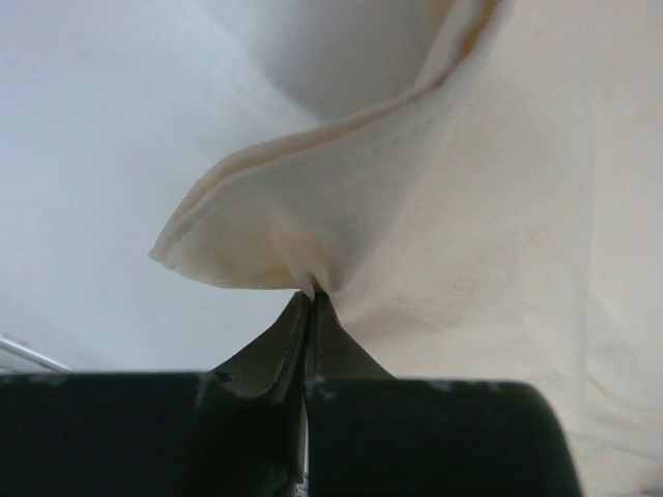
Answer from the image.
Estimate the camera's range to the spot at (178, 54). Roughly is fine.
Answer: 0.18 meters.
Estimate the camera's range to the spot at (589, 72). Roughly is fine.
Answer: 0.17 meters.
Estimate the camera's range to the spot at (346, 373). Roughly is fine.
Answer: 0.08 meters.
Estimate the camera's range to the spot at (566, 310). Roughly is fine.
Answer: 0.26 meters.
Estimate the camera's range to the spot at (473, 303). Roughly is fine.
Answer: 0.26 meters.
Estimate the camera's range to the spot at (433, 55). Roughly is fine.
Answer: 0.17 meters.
